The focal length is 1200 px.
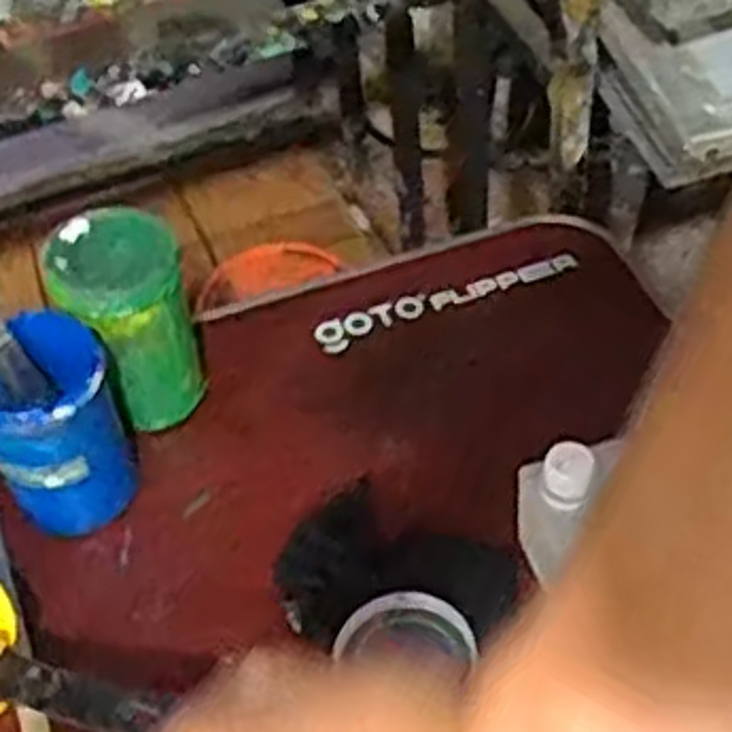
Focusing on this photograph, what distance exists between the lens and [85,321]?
2.971 ft

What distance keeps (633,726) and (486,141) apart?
5.362 feet

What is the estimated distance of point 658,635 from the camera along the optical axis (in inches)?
6.97

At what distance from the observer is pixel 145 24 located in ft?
4.053

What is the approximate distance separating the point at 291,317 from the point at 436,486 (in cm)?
22.1

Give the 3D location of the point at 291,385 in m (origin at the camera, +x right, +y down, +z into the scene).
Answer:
(-0.063, 0.017, 1.044)

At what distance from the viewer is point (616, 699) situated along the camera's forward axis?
0.575 ft

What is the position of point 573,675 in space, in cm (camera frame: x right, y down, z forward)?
(3.1, 4.7, 17.6)

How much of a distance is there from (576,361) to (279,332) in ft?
0.878

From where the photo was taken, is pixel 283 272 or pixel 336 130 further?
pixel 336 130

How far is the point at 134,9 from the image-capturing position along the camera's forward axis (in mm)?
1234

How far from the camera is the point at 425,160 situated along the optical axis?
70.84 inches

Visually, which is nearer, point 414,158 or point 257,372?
point 257,372

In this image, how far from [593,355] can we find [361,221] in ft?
3.044

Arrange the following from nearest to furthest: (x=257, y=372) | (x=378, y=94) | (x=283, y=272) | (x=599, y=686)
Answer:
(x=599, y=686)
(x=257, y=372)
(x=283, y=272)
(x=378, y=94)

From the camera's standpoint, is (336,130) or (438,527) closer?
(438,527)

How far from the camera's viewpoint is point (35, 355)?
892 millimetres

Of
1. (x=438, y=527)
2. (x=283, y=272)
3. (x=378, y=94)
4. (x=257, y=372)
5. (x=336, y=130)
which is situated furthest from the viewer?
(x=336, y=130)

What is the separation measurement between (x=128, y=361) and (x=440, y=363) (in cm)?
27.5

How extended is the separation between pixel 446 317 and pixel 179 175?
1054 mm

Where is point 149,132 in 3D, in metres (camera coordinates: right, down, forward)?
(-0.341, -0.370, 1.985)

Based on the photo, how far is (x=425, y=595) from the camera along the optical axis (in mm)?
857

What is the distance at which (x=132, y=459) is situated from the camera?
957 mm
